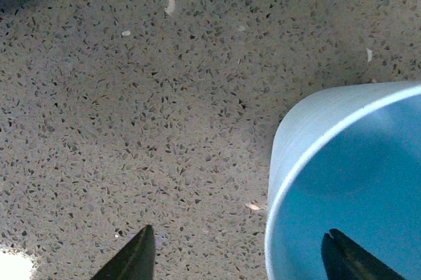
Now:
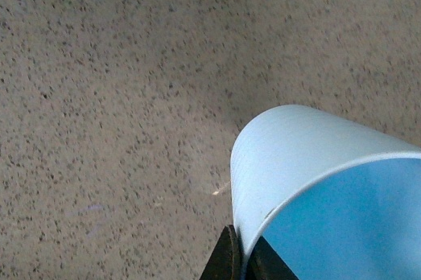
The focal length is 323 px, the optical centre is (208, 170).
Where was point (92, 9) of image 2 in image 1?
[181, 126]
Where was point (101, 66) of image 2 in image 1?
[190, 197]
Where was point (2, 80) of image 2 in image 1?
[71, 216]
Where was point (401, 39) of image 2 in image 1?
out of view
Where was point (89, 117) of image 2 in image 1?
[174, 259]
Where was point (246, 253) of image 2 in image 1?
on the gripper
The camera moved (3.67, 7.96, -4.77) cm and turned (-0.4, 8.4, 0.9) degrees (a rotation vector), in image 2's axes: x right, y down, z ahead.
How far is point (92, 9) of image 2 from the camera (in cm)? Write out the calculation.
Match in image 1: (181, 126)
Lens distortion: small
Corrected for the turn = (181, 126) rotated by (0.4, -8.4, -0.9) degrees = (132, 123)
Disparity in y = 123 - 9 = 114 px
Pixels from centre = 123 - 170 = -47 px
Depth = (focal length * move down - pixels from centre * move ahead) / disparity = (323 * 7.96 - (-47) * (-4.77)) / 114 = (2571.08 - 224.19) / 114 = 2346.89 / 114 = 20.6 cm
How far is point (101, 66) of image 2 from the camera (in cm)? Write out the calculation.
Match in image 1: (190, 197)
Lens distortion: small
Corrected for the turn = (190, 197) rotated by (0.4, -8.4, -0.9) degrees = (142, 196)
Disparity in y = 196 - 66 = 130 px
Pixels from centre = 196 - 170 = 26 px
Depth = (focal length * move down - pixels from centre * move ahead) / disparity = (323 * 7.96 - 26 * (-4.77)) / 130 = (2571.08 - (-124.02)) / 130 = 2695.1 / 130 = 20.7 cm
